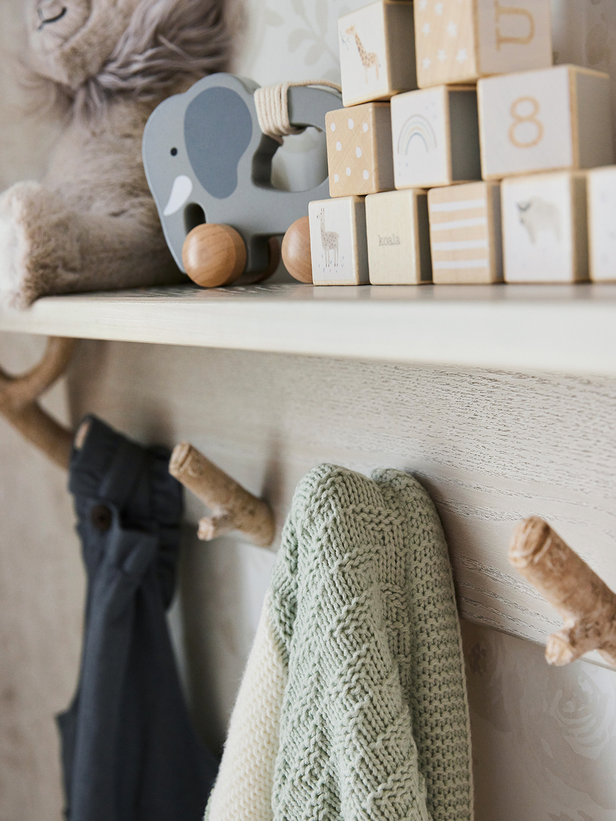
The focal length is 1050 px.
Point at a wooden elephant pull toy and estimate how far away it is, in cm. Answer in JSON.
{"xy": [231, 177], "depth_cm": 60.0}
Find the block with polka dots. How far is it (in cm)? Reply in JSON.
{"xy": [360, 149], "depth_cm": 48.5}
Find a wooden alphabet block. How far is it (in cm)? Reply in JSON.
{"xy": [545, 227], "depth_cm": 41.6}
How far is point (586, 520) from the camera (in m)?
0.496
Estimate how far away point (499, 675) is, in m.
0.591
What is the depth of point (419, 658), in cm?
53.8
